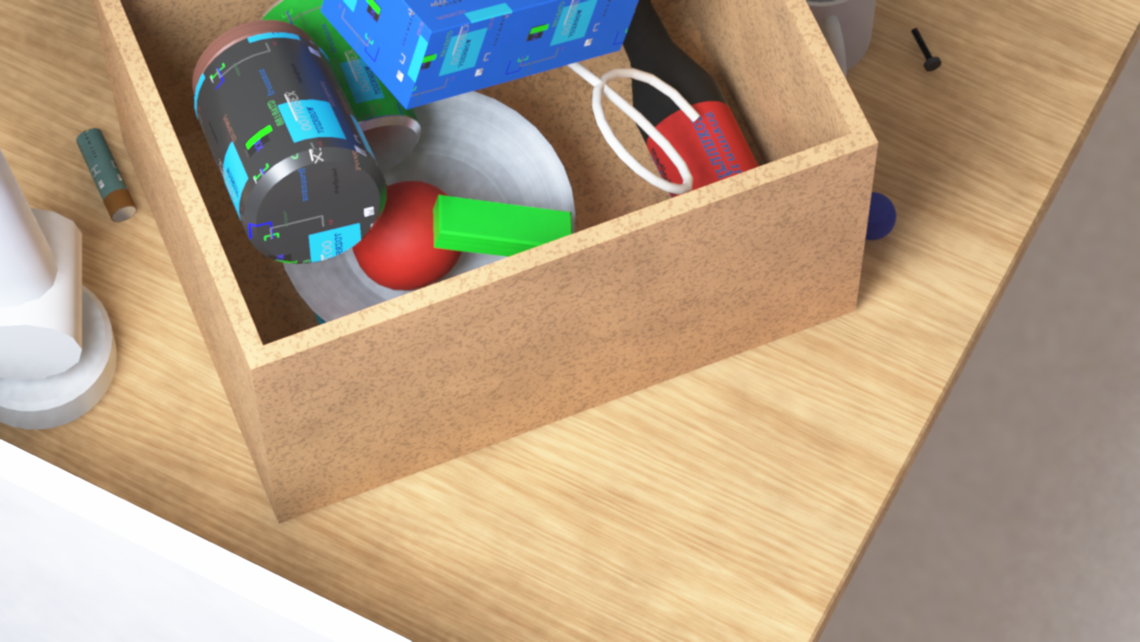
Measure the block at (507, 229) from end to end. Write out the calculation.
Physical size ≈ 8.1 cm
Opposite edges: (433, 220), (563, 237)
Size in the image = √((563 − 433)² + (237 − 220)²) = 131 px
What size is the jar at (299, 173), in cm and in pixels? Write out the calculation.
Physical size ≈ 15.8 cm
Opposite edges: (232, 29), (337, 254)
Size in the image = √((337 − 232)² + (254 − 29)²) = 248 px
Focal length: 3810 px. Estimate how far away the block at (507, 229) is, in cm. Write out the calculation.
Distance = focal length × physical size / size in the image = 3810 × 8.1 / 131 = 235.6 cm
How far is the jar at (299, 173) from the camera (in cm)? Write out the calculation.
Distance = focal length × physical size / size in the image = 3810 × 15.8 / 248 = 242.7 cm
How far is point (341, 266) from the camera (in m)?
2.417
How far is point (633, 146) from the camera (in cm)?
253.3
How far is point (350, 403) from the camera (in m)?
2.306
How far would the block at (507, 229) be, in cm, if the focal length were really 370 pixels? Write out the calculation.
Distance = focal length × physical size / size in the image = 370 × 8.1 / 131 = 22.9 cm
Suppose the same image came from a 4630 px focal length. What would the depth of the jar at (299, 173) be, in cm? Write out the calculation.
Distance = focal length × physical size / size in the image = 4630 × 15.8 / 248 = 295.0 cm
